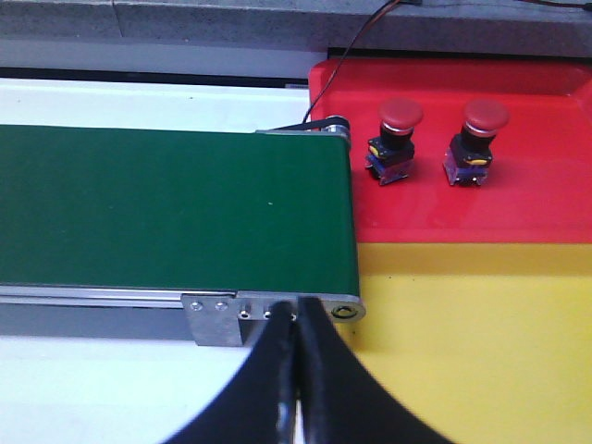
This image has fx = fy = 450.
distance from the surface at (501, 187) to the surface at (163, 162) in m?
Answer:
0.307
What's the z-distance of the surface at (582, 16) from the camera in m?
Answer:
0.457
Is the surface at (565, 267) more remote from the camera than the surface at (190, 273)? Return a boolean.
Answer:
true
